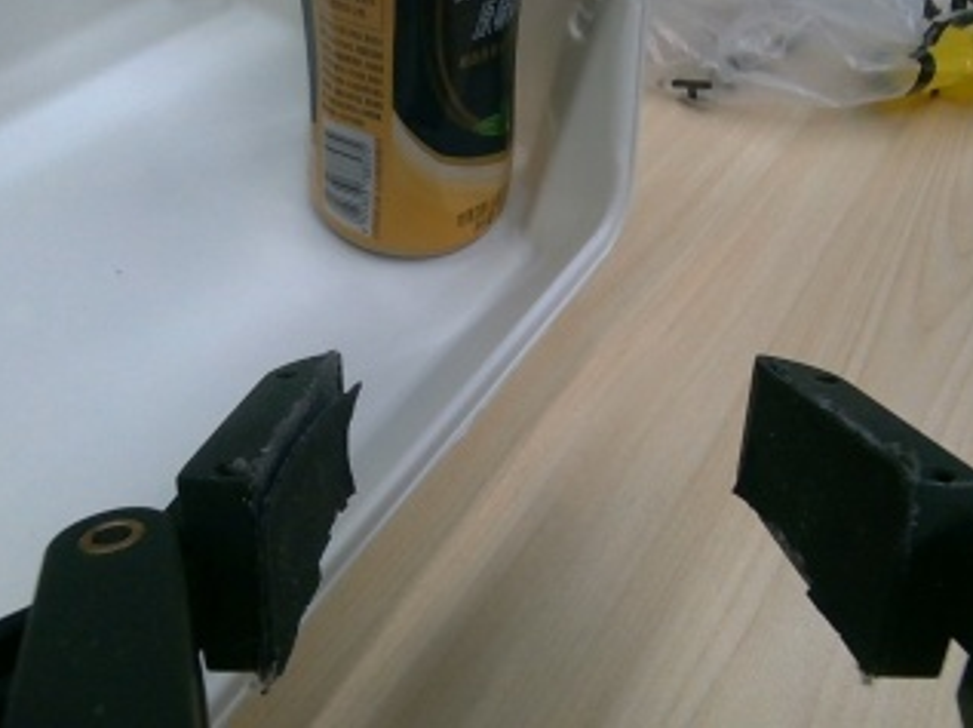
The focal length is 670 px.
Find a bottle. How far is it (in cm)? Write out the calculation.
Position in the image: (412, 121)
Edge pixels: (311, 124), (514, 124)
Span in pixels = 514 − 311 = 203 px
Real span ≈ 5.1 cm
Depth = focal length × real span / span in pixels = 670 × 5.1 / 203 = 16.8 cm
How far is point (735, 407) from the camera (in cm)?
18.0
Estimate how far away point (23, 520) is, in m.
0.15
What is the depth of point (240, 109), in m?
0.22
